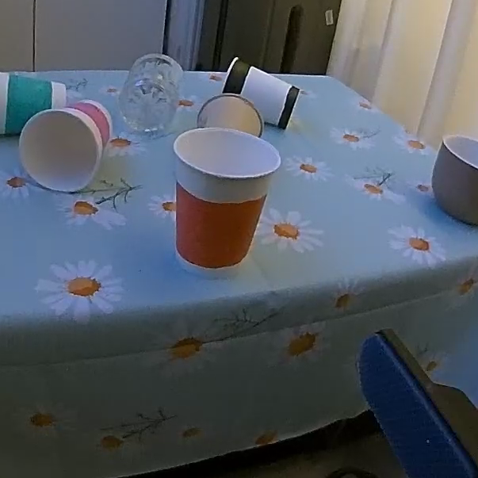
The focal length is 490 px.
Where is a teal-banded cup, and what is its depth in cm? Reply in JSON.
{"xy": [18, 98], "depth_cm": 48.2}
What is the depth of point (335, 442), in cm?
65.5
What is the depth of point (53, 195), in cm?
42.5
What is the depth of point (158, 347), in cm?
33.7
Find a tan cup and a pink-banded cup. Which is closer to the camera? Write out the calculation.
Tan cup: at (229, 113), depth ≈ 47.2 cm
Pink-banded cup: at (63, 145), depth ≈ 41.3 cm
Depths: 41.3 < 47.2
Closer to the camera: pink-banded cup
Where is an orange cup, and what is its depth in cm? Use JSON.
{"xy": [223, 204], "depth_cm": 31.1}
